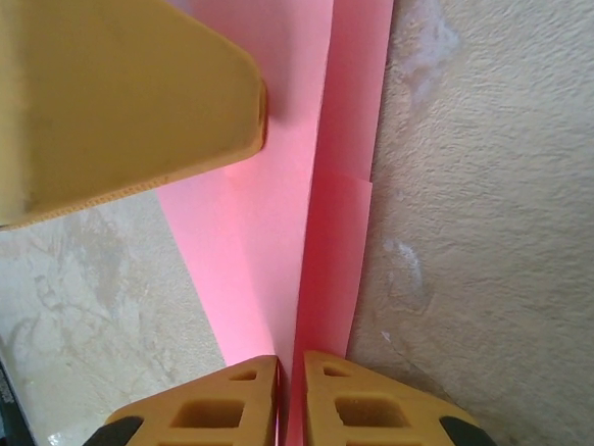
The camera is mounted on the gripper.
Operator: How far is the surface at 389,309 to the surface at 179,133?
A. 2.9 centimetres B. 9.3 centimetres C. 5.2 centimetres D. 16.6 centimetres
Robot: C
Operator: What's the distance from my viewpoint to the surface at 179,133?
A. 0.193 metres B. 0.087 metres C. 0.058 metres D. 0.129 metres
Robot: C
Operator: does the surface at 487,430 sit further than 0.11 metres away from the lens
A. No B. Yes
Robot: A
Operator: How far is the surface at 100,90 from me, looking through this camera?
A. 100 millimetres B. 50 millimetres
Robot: B
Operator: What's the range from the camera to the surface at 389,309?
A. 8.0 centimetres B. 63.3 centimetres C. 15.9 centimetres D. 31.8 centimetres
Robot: A
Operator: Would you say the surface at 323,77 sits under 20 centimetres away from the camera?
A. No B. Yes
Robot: B
